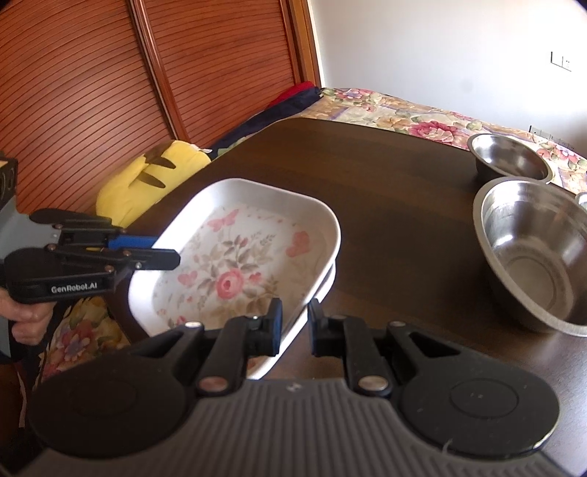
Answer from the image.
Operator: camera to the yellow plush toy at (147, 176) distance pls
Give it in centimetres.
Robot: 64.5cm.
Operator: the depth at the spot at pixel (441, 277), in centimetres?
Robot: 21.4cm.
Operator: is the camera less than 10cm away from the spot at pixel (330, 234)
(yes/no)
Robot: No.
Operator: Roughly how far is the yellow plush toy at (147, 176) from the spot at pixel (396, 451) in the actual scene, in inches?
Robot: 30.3in.
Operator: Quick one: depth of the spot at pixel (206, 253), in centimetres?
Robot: 18.8cm.
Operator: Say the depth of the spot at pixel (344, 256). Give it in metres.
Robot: 0.249m.
